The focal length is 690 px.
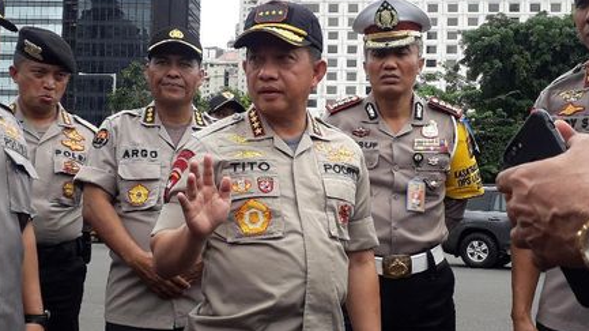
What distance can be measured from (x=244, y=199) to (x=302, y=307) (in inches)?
15.5

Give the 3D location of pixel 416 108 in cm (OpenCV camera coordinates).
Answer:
(62, -29, 345)

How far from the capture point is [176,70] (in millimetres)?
3620

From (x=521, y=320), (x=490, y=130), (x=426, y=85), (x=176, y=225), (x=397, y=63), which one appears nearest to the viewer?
(x=176, y=225)

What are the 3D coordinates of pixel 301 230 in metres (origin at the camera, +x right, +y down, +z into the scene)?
(0.02, 0.21, 2.27)

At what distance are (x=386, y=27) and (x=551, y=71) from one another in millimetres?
26467

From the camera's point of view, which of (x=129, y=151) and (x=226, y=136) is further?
(x=129, y=151)

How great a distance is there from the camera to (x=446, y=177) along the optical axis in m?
3.39

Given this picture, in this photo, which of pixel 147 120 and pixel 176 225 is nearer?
pixel 176 225

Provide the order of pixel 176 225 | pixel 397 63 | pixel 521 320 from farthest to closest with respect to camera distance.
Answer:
pixel 397 63 → pixel 521 320 → pixel 176 225

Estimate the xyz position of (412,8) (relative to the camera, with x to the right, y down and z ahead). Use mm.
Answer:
(619, -818, 3564)

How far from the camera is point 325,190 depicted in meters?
2.39

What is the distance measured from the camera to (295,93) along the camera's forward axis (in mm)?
2431

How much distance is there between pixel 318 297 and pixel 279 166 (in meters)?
0.45

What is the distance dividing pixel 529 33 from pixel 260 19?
28.0m

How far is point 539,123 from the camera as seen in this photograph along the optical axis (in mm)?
1488

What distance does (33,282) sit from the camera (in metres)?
2.91

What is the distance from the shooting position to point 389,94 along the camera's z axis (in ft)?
11.1

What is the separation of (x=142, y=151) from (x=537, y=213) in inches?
97.6

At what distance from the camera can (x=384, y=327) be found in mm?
3126

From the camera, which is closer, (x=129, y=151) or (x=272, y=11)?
(x=272, y=11)

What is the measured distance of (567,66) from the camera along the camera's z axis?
28.0 metres

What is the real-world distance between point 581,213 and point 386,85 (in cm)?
220
